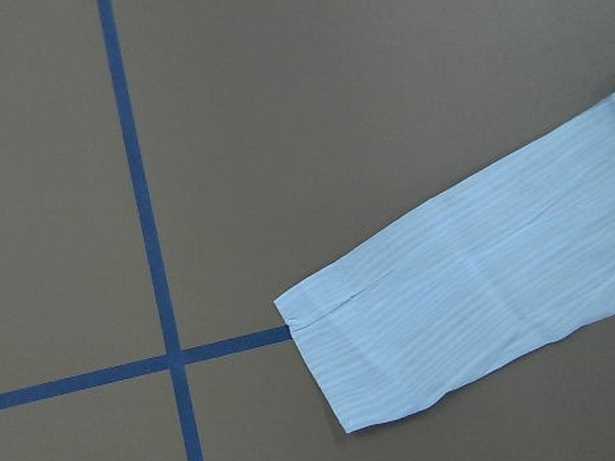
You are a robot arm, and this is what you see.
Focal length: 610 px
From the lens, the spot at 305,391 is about 40 cm away.
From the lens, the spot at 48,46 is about 43 cm away.
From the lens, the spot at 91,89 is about 43 cm away.
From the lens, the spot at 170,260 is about 41 cm away.
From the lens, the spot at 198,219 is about 42 cm away.
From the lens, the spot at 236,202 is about 42 cm away.
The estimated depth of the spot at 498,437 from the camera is 40 cm.
